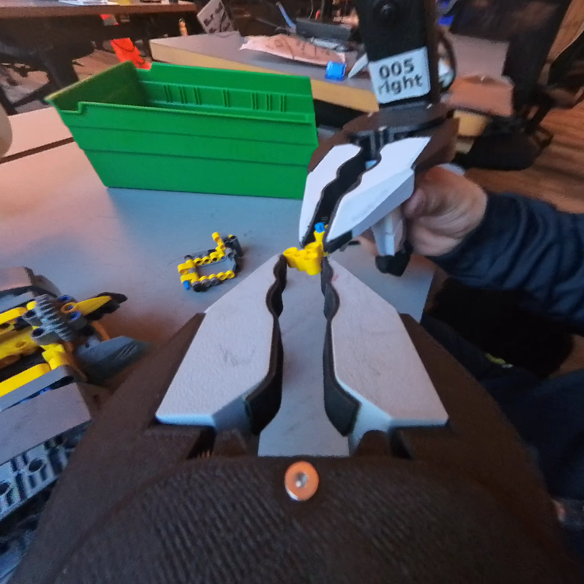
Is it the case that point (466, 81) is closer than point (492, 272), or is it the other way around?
point (492, 272)

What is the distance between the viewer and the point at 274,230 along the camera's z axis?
1.107 feet

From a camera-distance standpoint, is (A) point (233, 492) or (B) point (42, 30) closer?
(A) point (233, 492)

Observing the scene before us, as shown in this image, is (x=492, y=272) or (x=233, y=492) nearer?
(x=233, y=492)

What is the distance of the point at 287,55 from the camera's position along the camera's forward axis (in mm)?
556

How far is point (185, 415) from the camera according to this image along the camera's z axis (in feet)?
0.217

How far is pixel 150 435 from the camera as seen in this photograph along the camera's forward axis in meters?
0.063

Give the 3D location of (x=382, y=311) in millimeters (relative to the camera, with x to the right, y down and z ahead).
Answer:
(31, 7, 94)

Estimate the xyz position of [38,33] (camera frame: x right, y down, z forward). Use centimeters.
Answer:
(-114.3, -117.4, 129.8)

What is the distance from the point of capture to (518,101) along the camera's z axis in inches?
49.95

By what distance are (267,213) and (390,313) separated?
0.969ft

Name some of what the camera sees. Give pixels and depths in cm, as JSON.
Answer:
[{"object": "green bin", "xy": [194, 146], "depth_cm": 32.8}]

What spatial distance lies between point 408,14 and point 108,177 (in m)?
0.366

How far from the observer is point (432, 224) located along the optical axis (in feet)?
0.720

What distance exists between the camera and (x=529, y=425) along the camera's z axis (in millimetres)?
202

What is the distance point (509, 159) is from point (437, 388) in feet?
4.928

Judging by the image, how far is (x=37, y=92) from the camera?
2.109m

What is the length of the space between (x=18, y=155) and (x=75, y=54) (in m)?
1.957
